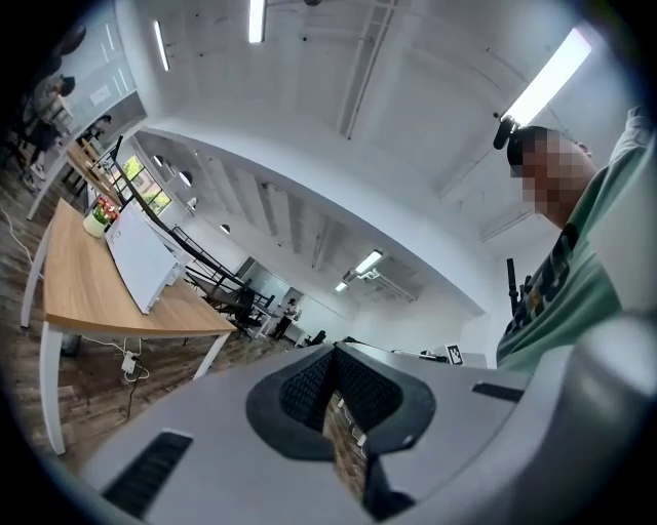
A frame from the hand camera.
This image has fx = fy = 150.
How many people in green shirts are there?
Just one
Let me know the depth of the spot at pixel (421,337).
2.48 meters.
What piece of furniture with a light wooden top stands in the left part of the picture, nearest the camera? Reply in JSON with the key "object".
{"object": "table"}
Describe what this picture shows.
A fisheye view of a white-ceilinged office or workshop, with a light wooden table on the left, a person in a green top on the right, and a grey and black gripper in the foreground.
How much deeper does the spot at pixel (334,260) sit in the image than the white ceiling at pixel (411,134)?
4.34 meters.
